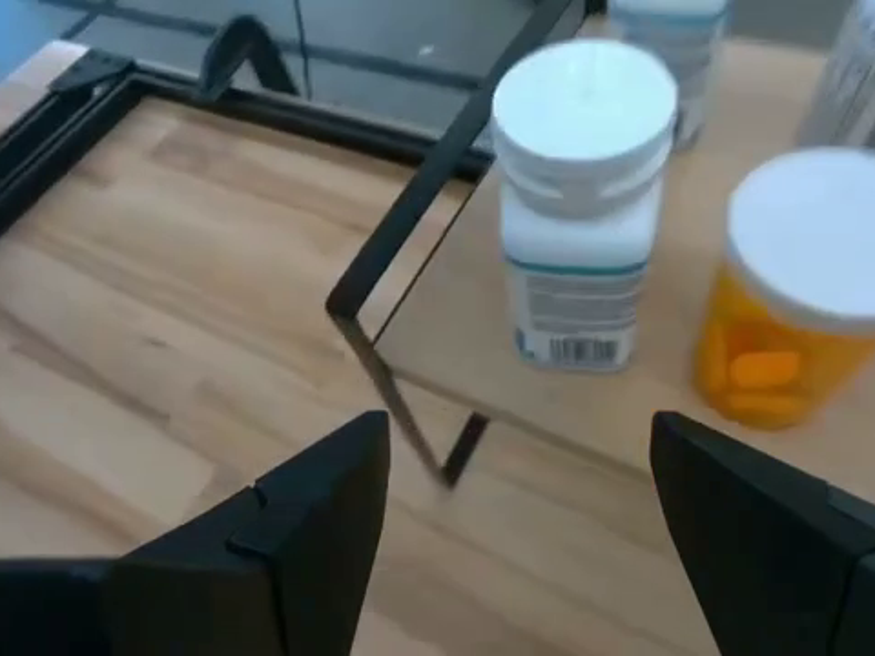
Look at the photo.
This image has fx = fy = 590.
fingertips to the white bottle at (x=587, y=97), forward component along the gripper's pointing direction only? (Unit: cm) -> 4
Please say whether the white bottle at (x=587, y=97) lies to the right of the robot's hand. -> Yep
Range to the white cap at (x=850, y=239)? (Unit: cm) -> 12
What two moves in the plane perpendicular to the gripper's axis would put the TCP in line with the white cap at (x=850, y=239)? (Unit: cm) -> right 7; up 3
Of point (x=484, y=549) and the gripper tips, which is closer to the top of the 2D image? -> The gripper tips
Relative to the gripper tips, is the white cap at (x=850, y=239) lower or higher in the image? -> Higher
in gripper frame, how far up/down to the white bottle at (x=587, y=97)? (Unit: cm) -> up 6
